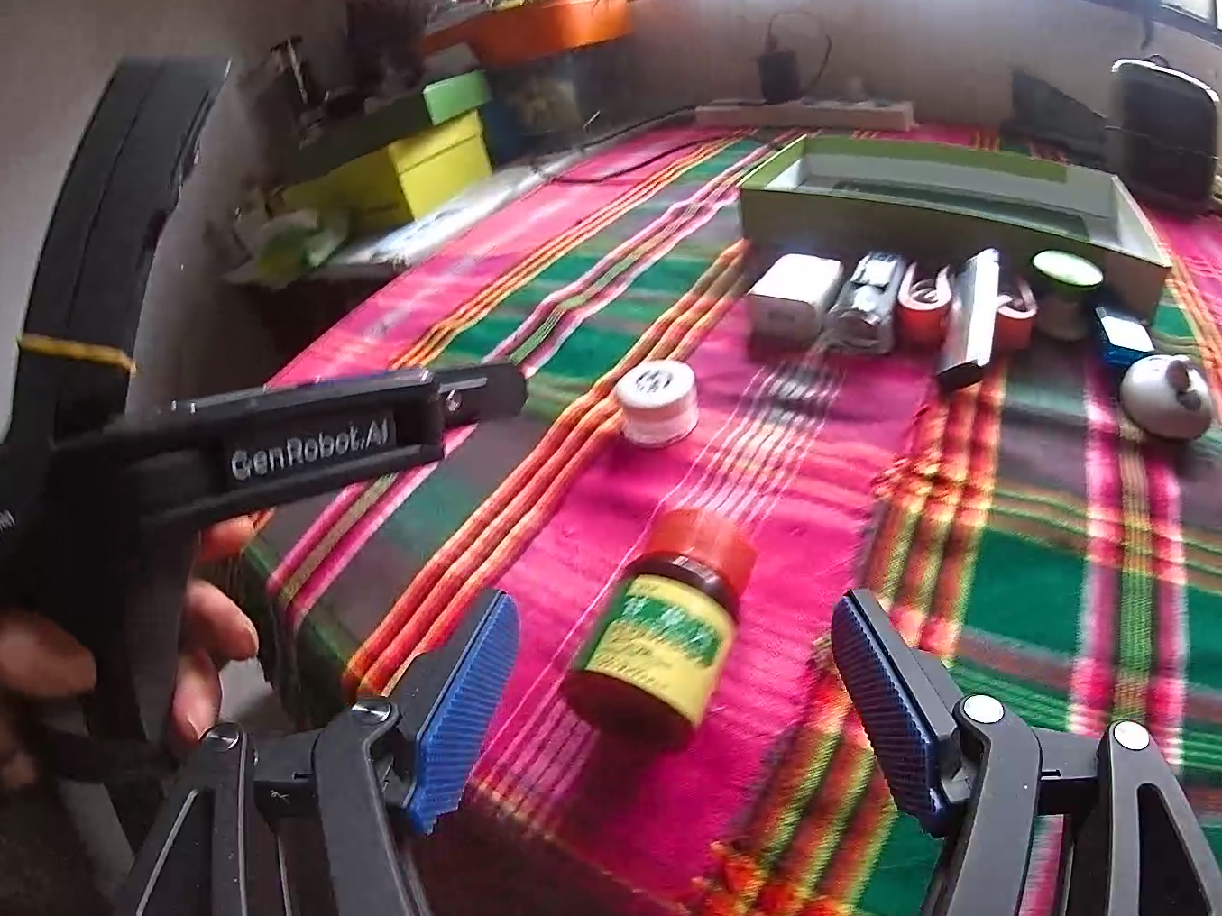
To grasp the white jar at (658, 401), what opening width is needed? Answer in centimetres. It's about 2.7 centimetres across.
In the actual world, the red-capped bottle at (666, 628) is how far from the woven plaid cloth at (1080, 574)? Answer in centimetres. I'd say 12.2 centimetres.
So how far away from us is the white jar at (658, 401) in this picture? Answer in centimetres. 18.6 centimetres or so.
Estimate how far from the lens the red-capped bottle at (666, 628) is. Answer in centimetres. That's 11.0 centimetres.
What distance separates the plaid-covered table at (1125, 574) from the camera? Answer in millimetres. I'd estimate 122 millimetres.
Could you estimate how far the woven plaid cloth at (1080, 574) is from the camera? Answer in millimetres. About 127 millimetres.
